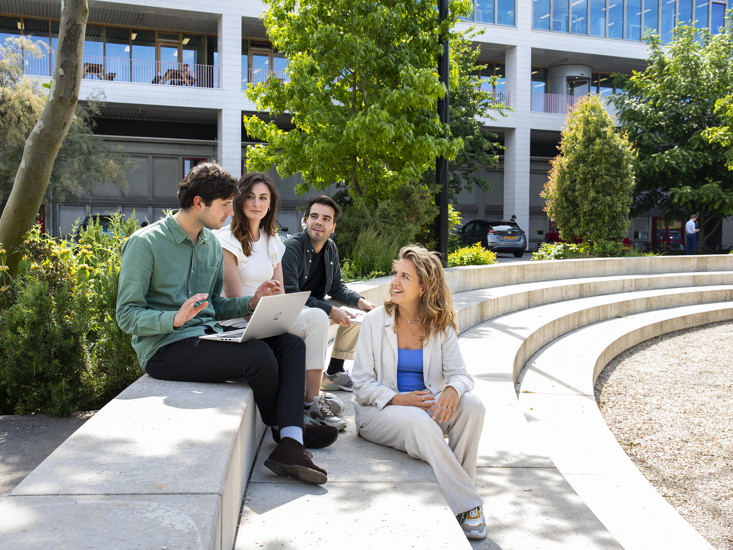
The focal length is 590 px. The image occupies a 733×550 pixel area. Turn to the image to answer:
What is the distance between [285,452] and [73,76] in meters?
4.10

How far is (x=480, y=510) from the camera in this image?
9.17ft

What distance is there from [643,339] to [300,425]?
795cm

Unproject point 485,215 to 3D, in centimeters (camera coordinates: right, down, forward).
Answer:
(677, -340, 3347)

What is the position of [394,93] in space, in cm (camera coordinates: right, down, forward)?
(50, -320, 1043)

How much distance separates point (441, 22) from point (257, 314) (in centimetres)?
971

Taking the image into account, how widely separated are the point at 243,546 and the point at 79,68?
15.2 ft

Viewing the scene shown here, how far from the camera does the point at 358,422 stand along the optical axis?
11.2ft

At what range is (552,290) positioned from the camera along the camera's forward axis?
1109 cm

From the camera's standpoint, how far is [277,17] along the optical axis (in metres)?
11.9

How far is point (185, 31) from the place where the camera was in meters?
26.9

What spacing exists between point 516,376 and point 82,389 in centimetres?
428

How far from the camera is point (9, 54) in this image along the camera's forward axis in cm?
2078

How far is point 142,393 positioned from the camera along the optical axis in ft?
9.42

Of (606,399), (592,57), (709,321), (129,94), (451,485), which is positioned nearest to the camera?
(451,485)

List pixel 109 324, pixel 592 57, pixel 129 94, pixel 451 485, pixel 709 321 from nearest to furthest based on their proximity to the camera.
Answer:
pixel 451 485 < pixel 109 324 < pixel 709 321 < pixel 129 94 < pixel 592 57

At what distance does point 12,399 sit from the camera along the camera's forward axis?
4.44m

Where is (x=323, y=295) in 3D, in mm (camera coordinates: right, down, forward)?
(-367, 174, 5002)

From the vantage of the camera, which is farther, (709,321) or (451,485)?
(709,321)

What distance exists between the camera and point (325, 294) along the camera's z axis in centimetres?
510

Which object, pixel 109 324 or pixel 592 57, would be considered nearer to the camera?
pixel 109 324

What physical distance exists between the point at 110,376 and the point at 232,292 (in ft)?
4.68

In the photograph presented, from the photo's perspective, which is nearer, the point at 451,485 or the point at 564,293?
the point at 451,485
